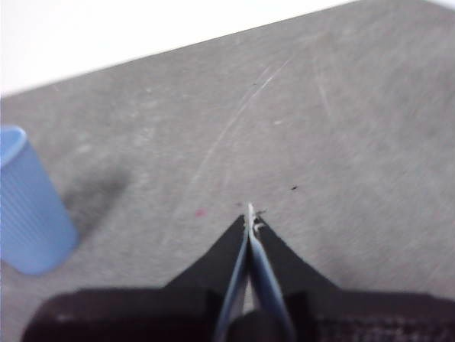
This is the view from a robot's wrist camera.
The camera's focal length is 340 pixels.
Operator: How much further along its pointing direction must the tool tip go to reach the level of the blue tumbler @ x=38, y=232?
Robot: 0.122 m or so.
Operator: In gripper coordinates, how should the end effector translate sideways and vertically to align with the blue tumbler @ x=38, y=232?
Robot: The in-plane displacement from the gripper axis to the blue tumbler @ x=38, y=232 amounts to 0.170 m left and 0.085 m down.
